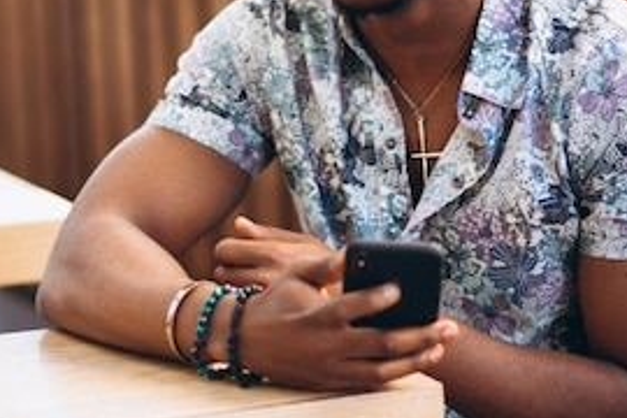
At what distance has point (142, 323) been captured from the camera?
2.43 m

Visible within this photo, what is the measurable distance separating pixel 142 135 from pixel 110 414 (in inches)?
23.8

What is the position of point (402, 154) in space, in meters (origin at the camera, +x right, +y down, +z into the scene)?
(0.09, -0.06, 2.60)

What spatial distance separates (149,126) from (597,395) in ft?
2.06

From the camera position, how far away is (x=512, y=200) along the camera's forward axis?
2.53 meters

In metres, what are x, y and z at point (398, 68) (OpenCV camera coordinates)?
(0.09, -0.15, 2.65)

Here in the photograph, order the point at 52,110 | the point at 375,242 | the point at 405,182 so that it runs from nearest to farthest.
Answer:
the point at 375,242
the point at 405,182
the point at 52,110

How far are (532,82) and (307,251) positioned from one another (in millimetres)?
296

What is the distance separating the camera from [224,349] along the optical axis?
2326 mm

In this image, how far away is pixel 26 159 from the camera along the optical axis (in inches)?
212

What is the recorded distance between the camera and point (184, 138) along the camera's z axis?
2.74m

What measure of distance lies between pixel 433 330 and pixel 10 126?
132 inches

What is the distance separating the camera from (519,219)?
99.5 inches

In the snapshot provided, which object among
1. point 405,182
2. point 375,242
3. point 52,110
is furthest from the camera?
point 52,110

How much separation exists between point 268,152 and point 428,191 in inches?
10.9

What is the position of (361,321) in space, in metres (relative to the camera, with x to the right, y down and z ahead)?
(0.04, 0.10, 2.20)

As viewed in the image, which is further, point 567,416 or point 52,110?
point 52,110

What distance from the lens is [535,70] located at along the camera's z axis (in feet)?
8.27

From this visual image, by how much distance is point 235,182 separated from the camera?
2.75m

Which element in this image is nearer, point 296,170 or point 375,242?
point 375,242

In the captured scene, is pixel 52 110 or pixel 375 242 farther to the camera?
pixel 52 110

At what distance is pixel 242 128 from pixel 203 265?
69.8 inches

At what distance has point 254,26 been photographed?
2.73 metres
